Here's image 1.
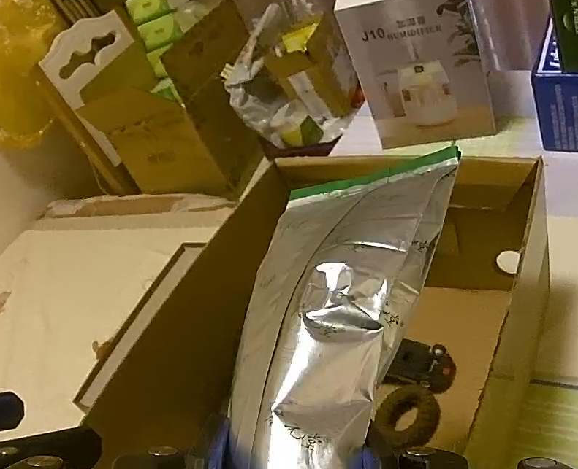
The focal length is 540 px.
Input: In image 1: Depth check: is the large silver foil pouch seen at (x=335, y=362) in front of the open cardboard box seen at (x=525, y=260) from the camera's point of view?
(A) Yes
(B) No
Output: (A) Yes
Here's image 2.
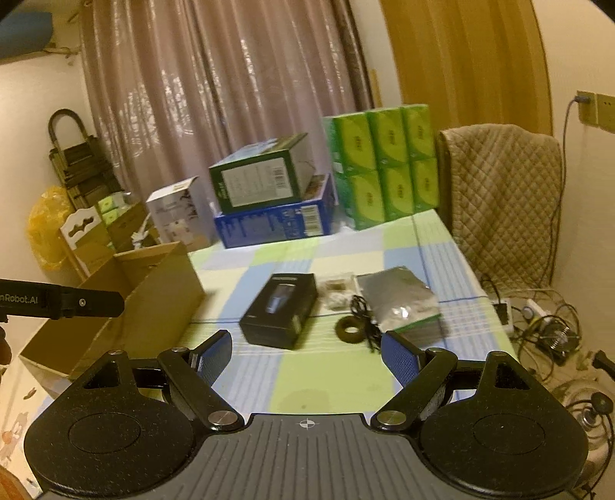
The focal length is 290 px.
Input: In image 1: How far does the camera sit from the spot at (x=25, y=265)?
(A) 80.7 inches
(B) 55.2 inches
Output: (B) 55.2 inches
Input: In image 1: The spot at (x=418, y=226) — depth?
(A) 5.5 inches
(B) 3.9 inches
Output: (A) 5.5 inches
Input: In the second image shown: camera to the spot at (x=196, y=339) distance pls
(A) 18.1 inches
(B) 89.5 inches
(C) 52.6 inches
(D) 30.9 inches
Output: (A) 18.1 inches
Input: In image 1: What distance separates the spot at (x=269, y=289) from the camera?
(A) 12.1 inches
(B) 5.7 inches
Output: (B) 5.7 inches
